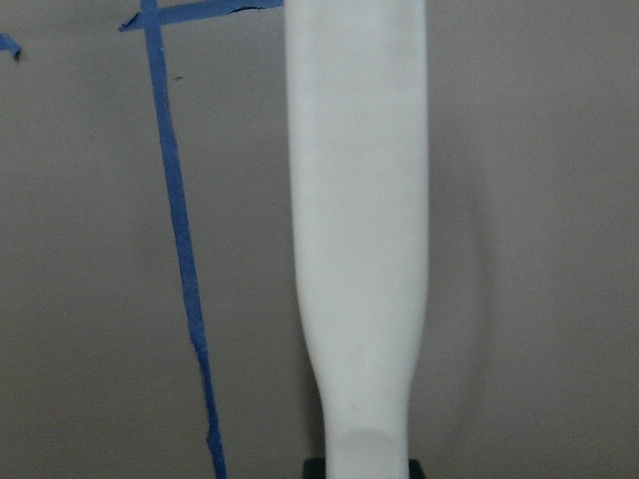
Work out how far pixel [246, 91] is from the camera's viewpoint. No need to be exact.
278mm
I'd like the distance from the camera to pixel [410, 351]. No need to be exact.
119mm
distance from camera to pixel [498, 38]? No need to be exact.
276mm
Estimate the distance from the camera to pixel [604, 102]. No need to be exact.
278mm
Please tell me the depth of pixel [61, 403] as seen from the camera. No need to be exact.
288mm
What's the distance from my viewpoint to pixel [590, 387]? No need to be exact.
285mm
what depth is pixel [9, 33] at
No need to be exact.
278mm
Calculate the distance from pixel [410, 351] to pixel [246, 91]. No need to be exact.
210mm
